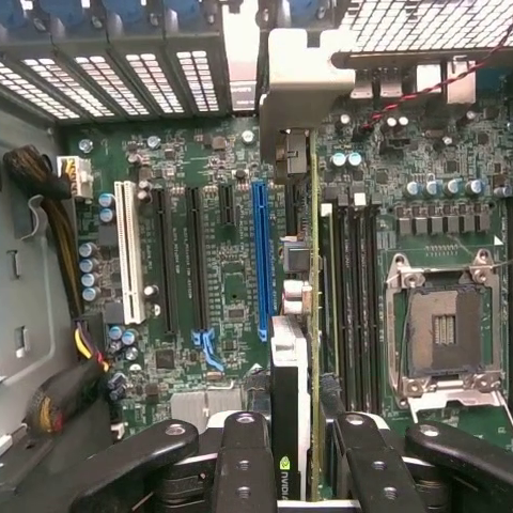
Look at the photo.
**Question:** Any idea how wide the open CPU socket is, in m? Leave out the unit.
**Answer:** 0.077

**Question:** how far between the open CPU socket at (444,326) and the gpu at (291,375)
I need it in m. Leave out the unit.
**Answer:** 0.183

